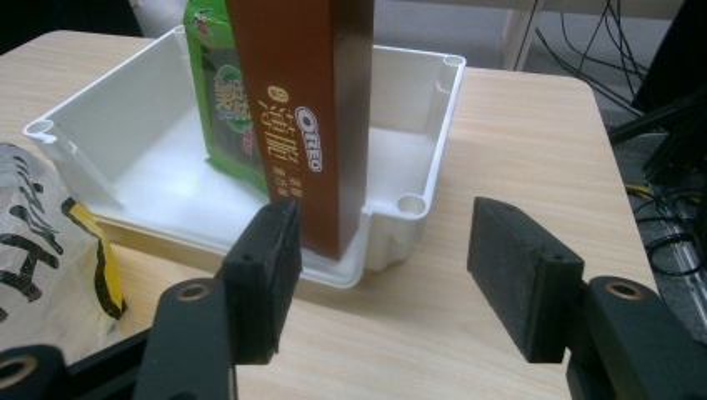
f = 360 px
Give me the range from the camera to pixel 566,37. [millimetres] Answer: I'd estimate 1855 millimetres.
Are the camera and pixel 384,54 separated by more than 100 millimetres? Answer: yes
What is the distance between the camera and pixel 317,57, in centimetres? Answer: The camera is 15.6 centimetres from pixel 317,57.
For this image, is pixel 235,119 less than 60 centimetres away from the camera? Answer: yes
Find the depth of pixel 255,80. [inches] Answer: Close to 7.1 inches.
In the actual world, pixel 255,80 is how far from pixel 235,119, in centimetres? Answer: 11.5 centimetres
